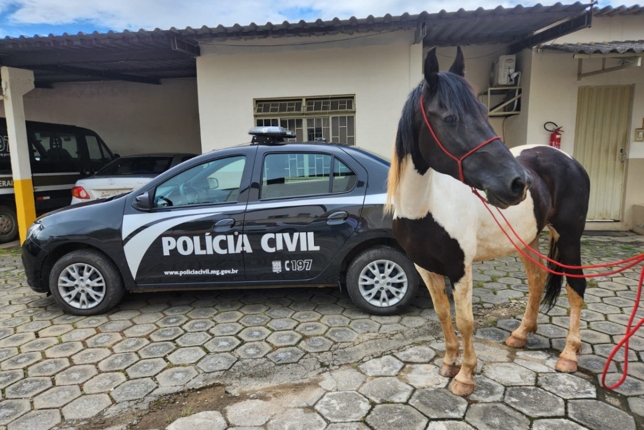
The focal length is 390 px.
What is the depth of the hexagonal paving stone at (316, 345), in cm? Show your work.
Endpoints: (299, 345), (332, 341)
True span: about 27.9 cm
Span in the image = sqrt((332 - 299)^2 + (345 - 341)^2) = 33 px
Distance = focal length * true span / span in the image = 390 * 27.9 / 33 = 329.7 cm
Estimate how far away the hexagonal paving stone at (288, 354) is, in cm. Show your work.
Endpoints: (267, 357), (304, 352)
True span: about 29.6 cm
Span in the image = sqrt((304 - 267)^2 + (357 - 352)^2) = 37 px
Distance = focal length * true span / span in the image = 390 * 29.6 / 37 = 312.0 cm
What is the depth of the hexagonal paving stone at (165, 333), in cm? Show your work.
Endpoints: (150, 336), (183, 332)
True span: about 30.6 cm
Span in the image = sqrt((183 - 150)^2 + (336 - 332)^2) = 33 px
Distance = focal length * true span / span in the image = 390 * 30.6 / 33 = 361.6 cm
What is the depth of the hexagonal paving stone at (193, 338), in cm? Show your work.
Endpoints: (176, 340), (210, 337)
True span: about 30.3 cm
Span in the image = sqrt((210 - 176)^2 + (340 - 337)^2) = 34 px
Distance = focal length * true span / span in the image = 390 * 30.3 / 34 = 347.6 cm
